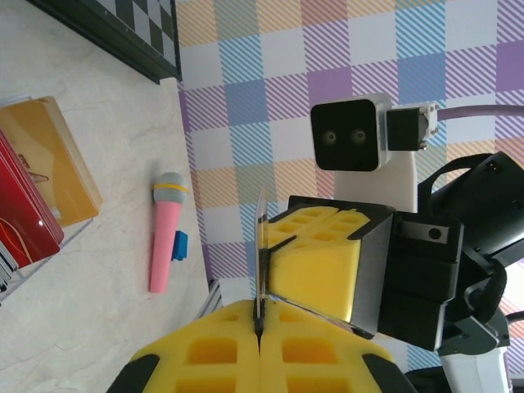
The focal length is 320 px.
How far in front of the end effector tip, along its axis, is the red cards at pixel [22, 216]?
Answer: 10.4 centimetres
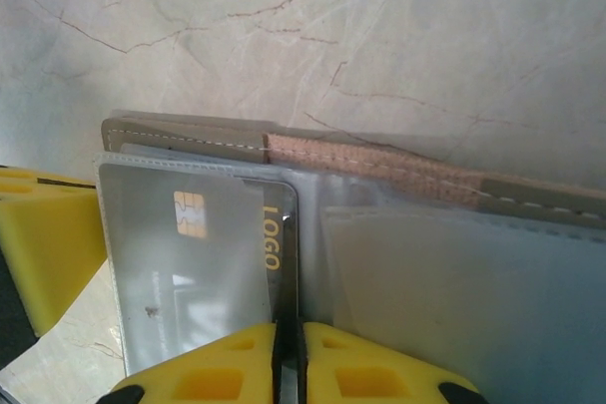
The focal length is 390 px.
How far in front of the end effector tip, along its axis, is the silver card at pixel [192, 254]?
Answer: 1.2 centimetres
